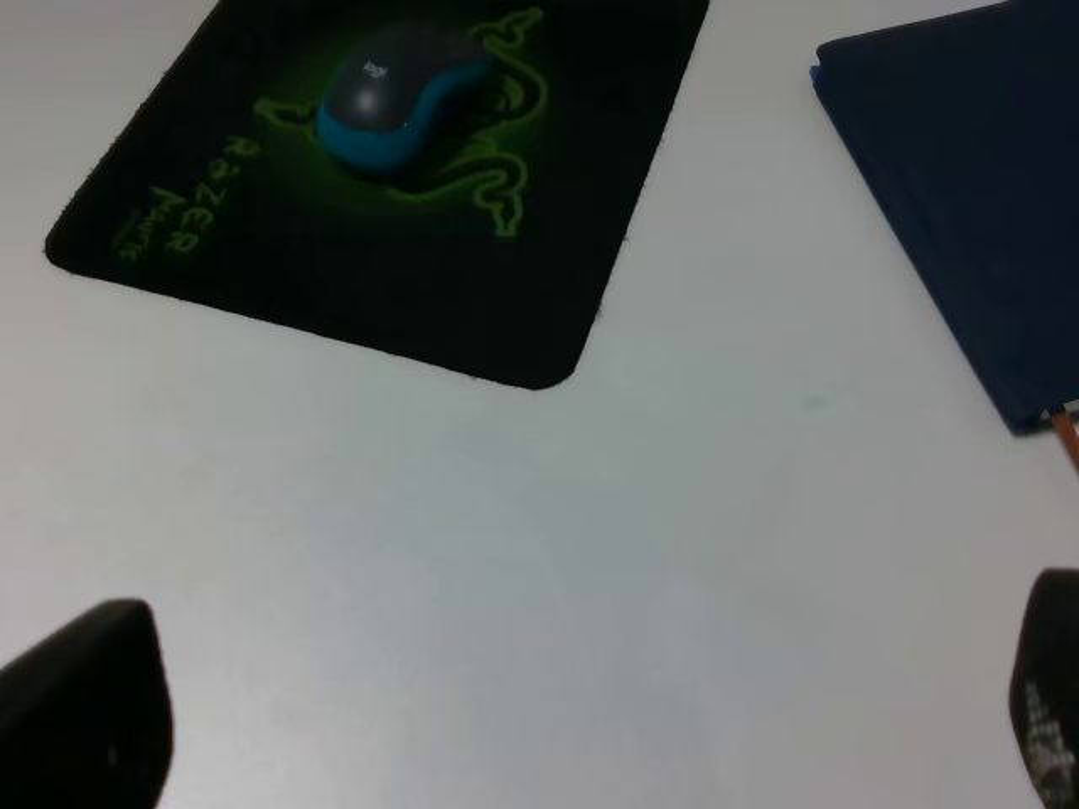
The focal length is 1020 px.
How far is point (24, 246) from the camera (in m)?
0.460
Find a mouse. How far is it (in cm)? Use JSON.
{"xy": [383, 101], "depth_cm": 44.9}
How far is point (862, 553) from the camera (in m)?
0.368
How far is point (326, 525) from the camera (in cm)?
38.3
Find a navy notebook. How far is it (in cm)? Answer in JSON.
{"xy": [953, 110], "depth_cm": 46.0}
